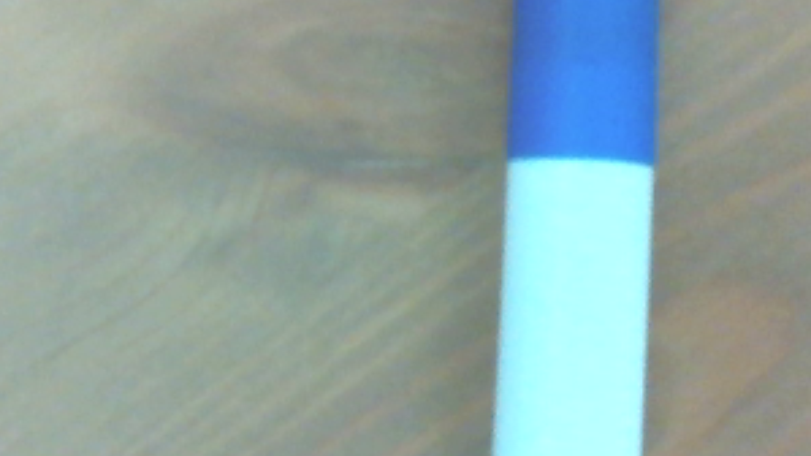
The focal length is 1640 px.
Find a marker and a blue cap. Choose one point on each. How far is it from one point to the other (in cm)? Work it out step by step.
Marker: pixel (579, 215), depth ≈ 16.6 cm
Blue cap: pixel (584, 69), depth ≈ 16.8 cm
Gap across the image ≈ 1.5 cm
Depth gap = 16.8 − 16.6 = 0.2 cm
Distance = √(gap across the image² + depth gap²) = √(1.5² + 0.2²) = 1.5 cm
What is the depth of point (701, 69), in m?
0.18
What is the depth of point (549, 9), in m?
0.17
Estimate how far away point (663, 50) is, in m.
0.18
